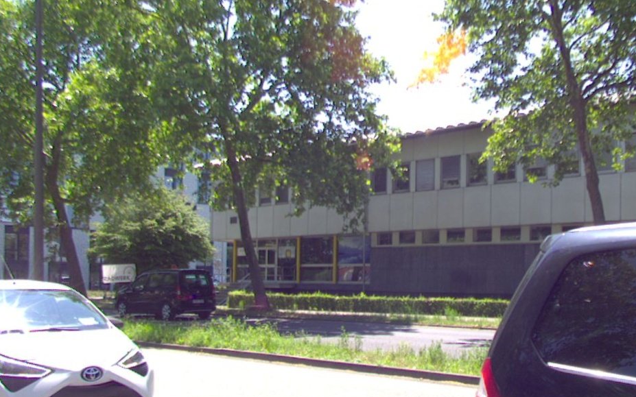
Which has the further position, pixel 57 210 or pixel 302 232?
pixel 302 232

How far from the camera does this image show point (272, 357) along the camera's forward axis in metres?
12.3

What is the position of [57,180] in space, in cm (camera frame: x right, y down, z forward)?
(-1320, -82, 3625)

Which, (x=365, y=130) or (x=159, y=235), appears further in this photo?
(x=159, y=235)

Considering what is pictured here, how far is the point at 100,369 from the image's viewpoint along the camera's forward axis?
6605mm

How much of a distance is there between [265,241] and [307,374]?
102ft

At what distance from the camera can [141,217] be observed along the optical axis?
51.5 meters

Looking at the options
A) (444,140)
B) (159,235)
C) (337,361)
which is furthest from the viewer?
(159,235)

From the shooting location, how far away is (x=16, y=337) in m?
6.57

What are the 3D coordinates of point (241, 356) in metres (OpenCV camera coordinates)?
(-1.41, 2.86, 12.66)

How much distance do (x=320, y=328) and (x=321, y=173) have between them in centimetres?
560

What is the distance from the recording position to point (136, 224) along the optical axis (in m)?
50.8

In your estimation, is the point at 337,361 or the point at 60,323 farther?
the point at 337,361

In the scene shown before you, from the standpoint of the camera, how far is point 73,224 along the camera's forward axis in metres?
40.9

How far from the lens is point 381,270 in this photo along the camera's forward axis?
35880 mm

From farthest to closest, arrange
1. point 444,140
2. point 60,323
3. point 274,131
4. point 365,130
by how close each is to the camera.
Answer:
point 444,140, point 365,130, point 274,131, point 60,323

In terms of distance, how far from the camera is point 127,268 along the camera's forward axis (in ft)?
162

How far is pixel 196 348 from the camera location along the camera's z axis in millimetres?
13834

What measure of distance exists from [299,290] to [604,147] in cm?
2289

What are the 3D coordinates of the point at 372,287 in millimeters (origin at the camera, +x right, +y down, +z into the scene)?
(2949, 4597, 36030)

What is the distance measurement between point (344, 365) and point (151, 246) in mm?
40469

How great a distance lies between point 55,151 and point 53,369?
31.6 m

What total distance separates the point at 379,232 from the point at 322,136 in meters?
11.4
